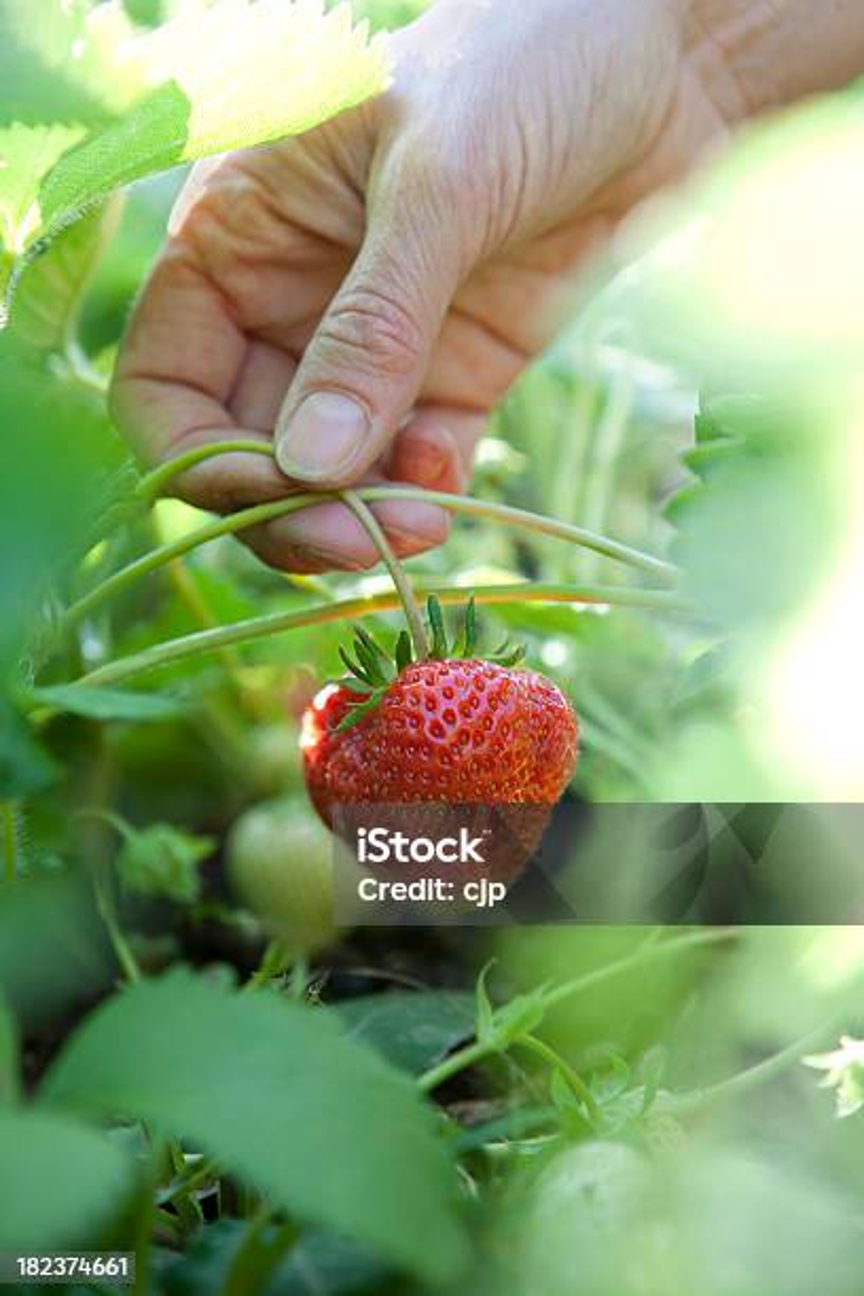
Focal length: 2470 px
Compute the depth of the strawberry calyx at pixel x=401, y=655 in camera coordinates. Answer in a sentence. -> The camera is 0.375 meters from the strawberry calyx at pixel x=401, y=655.
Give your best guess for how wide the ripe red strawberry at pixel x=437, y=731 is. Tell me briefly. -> Close to 0.041 meters.
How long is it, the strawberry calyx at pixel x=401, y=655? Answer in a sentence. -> I'd say 0.029 meters.
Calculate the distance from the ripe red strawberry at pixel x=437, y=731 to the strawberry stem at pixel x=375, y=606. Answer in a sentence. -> It comes to 0.048 meters.
